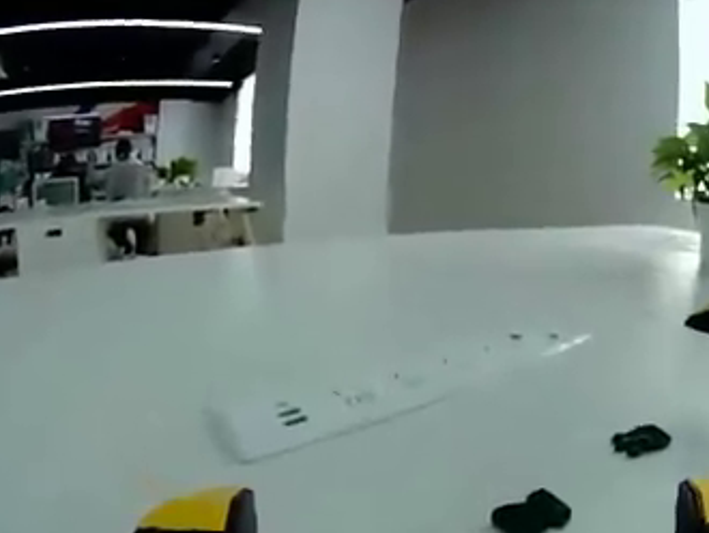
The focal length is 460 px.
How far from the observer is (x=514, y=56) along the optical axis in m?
2.598

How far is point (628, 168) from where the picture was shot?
2067mm

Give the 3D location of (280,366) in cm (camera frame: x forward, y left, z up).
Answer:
(31.2, 5.3, -6.9)

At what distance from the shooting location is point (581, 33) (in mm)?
2181

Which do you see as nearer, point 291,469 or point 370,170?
point 291,469

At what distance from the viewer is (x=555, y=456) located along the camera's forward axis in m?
0.194

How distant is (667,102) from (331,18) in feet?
6.220

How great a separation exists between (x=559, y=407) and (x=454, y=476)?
0.308ft

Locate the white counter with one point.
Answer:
(69, 407)

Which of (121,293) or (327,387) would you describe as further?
(121,293)

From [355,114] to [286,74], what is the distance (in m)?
0.476

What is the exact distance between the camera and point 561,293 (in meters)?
0.498

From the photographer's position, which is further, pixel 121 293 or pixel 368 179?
pixel 368 179

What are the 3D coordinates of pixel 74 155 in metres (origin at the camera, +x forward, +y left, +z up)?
(3.772, 2.820, 1.067)

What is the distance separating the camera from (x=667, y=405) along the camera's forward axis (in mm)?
226

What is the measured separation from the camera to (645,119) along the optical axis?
1943mm

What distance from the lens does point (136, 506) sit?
0.537 ft

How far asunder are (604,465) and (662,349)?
0.194m
